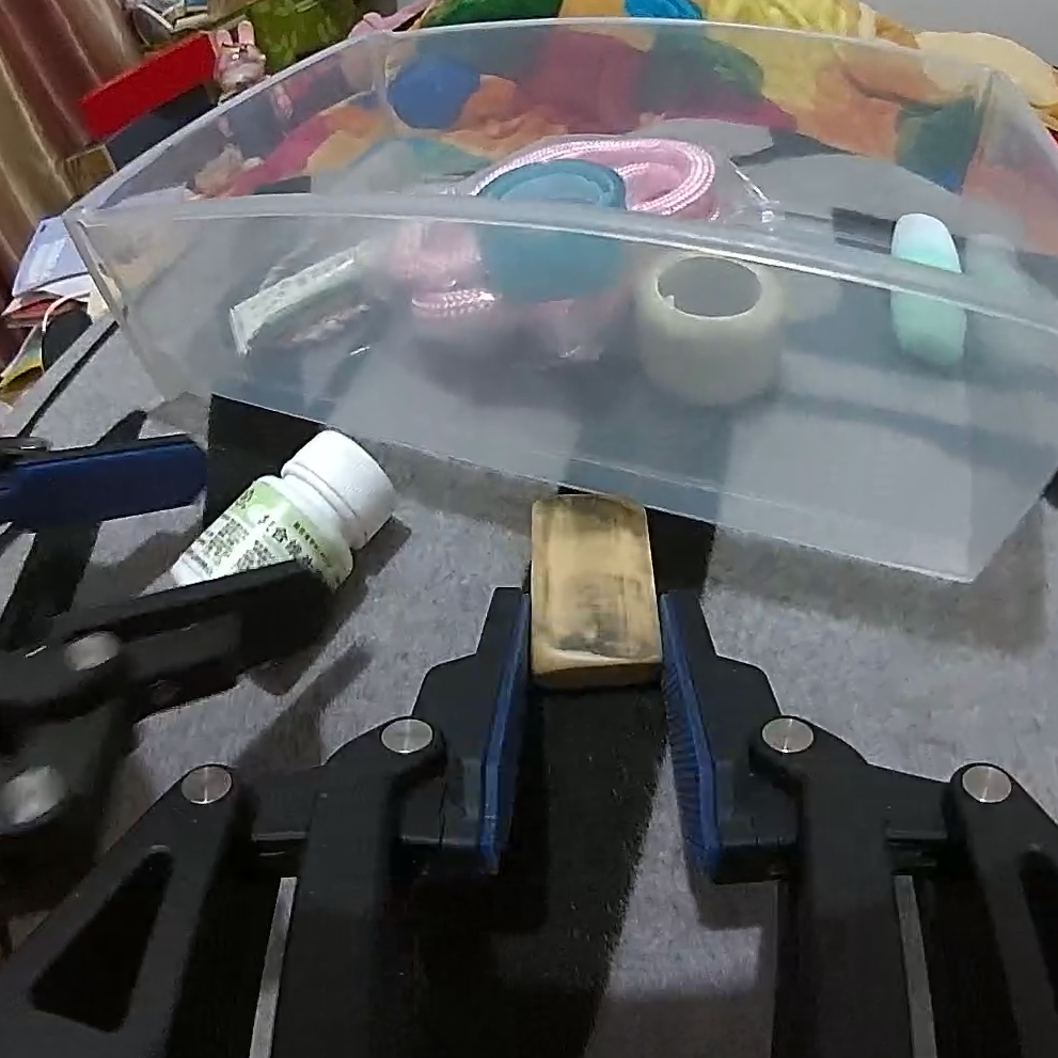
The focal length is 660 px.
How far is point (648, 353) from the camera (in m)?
0.110
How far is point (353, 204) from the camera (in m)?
0.109
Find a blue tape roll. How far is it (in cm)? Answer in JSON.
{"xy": [532, 268], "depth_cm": 10.4}
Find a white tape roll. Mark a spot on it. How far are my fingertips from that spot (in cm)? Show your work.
Where the fingertips would meet: at (592, 631), depth ~ 12.9 cm
White tape roll: at (709, 316), depth ~ 10.0 cm
Ahead = object depth - fingertip depth = 10.0 - 12.9 = -2.9 cm
Right of the fingertips ~ 1.8 cm
Down from the fingertips ~ -5.7 cm
Straight-line distance = sqrt(ahead**2 + right**2 + down**2) = sqrt((-2.9)**2 + 1.8**2 + (-5.7)**2) = 6.6 cm
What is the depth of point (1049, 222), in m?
0.114
